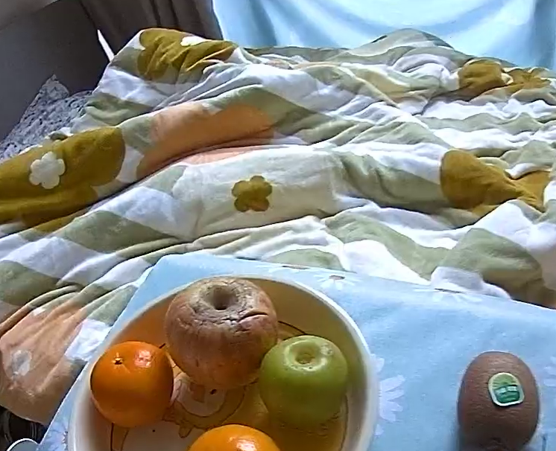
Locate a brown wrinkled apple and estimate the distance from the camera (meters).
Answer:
[222, 330], 0.248 meters

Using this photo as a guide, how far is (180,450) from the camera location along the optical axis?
10.10 inches

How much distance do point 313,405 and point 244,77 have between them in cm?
75.3

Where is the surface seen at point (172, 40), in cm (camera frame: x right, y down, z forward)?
(-25.5, -46.1, 103.5)

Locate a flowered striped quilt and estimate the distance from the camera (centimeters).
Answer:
(388, 187), 69.2 centimeters

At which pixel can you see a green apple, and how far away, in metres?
(304,379), 0.229 metres

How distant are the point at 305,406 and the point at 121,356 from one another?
0.124 m

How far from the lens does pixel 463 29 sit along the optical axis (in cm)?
124.3

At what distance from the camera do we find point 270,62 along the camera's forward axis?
980mm

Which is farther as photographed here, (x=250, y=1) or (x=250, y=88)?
(x=250, y=1)

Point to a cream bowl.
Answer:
(358,426)

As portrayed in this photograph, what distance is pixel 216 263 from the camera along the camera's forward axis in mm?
411

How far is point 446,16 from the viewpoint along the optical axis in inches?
48.89

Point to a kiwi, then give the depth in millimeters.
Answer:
(498, 400), 209 millimeters

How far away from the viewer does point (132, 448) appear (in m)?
0.264

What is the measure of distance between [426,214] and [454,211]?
42 mm

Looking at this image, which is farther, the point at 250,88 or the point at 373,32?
the point at 373,32

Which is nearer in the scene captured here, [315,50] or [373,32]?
[315,50]

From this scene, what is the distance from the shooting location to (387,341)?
29.5cm

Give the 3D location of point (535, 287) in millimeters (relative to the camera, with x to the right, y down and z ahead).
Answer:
(298, 59, 470)

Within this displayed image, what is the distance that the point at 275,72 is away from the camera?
33.83 inches

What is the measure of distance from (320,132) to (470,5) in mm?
781
